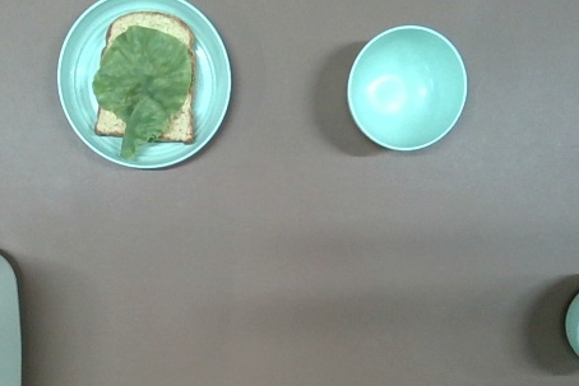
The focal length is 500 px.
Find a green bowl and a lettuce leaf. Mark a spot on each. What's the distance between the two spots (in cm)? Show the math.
Green bowl: at (407, 84), depth ≈ 59.0 cm
Lettuce leaf: at (140, 82), depth ≈ 56.2 cm
Difference across the image ≈ 31.5 cm
Depth difference = 59.0 - 56.2 = 2.8 cm
Distance = √(difference across the image² + depth difference²) = √(31.5² + 2.8²) = 31.6 cm
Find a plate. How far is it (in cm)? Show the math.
Pixel: (84, 43)
Edge pixels: (58, 78), (231, 78)
Apparent size = 231 - 58 = 173 px
True size ≈ 20.1 cm
Distance from the camera = focal length · true size / apparent size = 500 · 20.1 / 173 = 58.1 cm
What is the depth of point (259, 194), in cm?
61.8
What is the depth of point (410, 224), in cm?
63.0
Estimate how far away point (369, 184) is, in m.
0.620
